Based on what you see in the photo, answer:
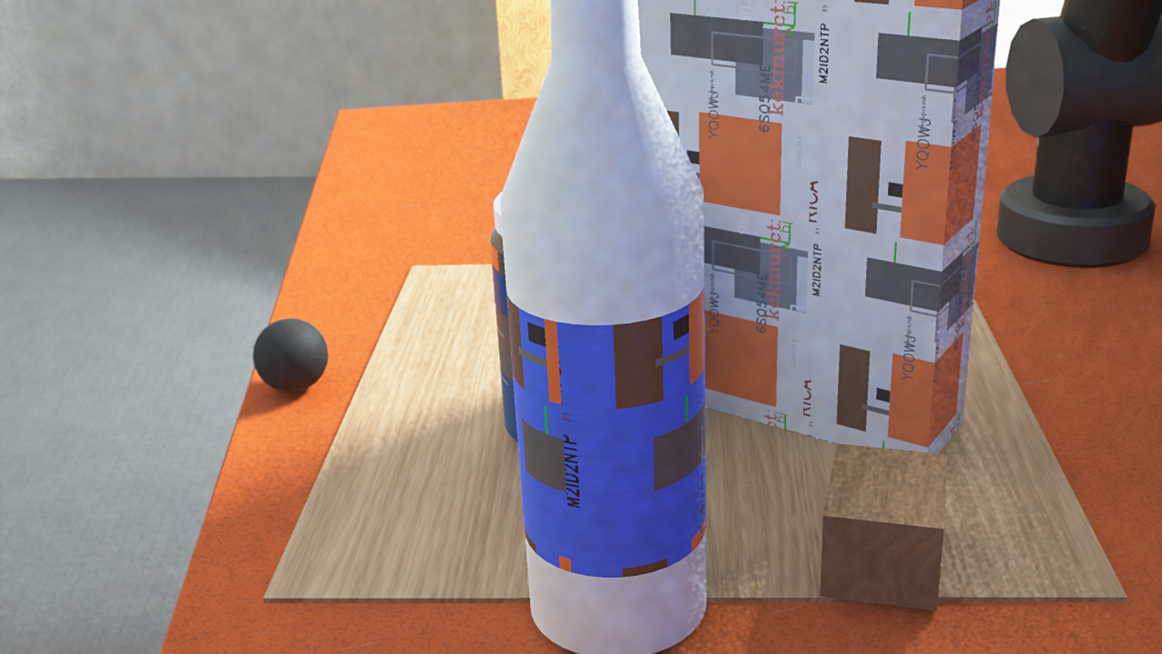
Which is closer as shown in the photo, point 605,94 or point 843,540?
point 605,94

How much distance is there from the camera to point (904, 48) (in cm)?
58.0

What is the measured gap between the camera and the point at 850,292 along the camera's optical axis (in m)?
0.64

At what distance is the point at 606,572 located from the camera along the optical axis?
1.704 feet

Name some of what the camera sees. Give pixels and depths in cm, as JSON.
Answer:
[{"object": "ball", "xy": [290, 355], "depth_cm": 74.3}]

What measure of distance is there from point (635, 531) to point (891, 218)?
20.7cm

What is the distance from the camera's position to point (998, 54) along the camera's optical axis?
304.7 centimetres

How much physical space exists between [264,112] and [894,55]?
2.91 metres

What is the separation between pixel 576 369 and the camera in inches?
19.01

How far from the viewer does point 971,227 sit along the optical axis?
2.084ft

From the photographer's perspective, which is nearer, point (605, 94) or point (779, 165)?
point (605, 94)

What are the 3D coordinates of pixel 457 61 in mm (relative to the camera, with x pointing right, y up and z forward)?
(-298, 644, 3199)

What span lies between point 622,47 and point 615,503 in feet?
0.56

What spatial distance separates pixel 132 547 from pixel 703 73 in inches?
58.84

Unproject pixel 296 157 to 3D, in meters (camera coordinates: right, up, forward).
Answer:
(-0.723, 0.430, 3.355)

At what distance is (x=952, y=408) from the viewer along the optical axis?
67.2 centimetres

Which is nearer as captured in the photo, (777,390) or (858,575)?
(858,575)

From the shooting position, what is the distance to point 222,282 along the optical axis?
2761 mm
